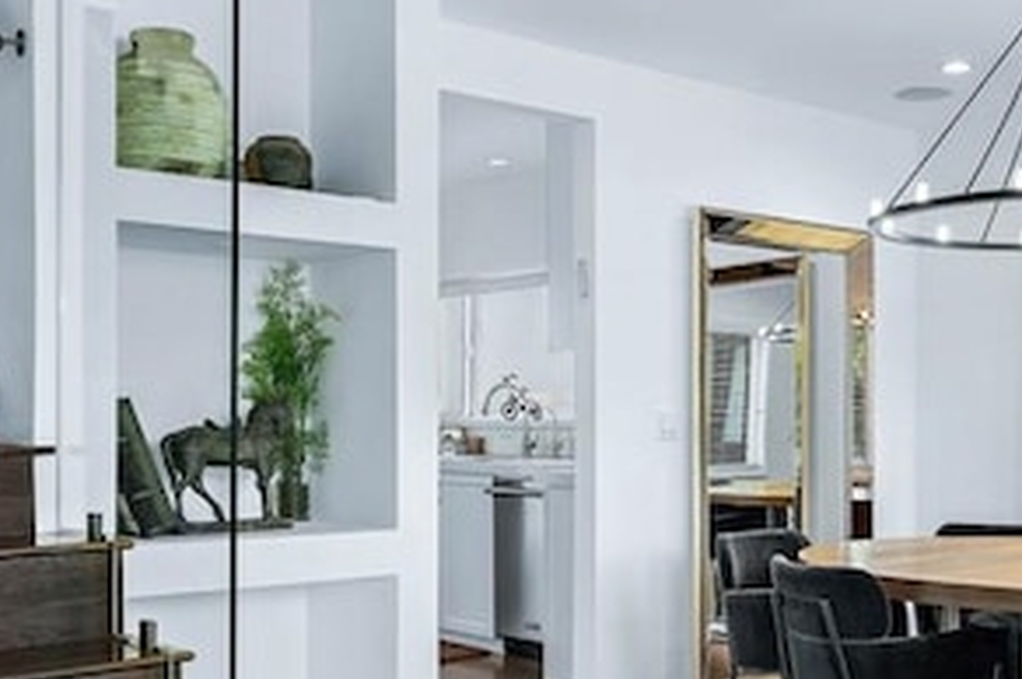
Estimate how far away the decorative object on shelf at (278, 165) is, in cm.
360.7
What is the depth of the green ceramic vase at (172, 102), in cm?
339.3
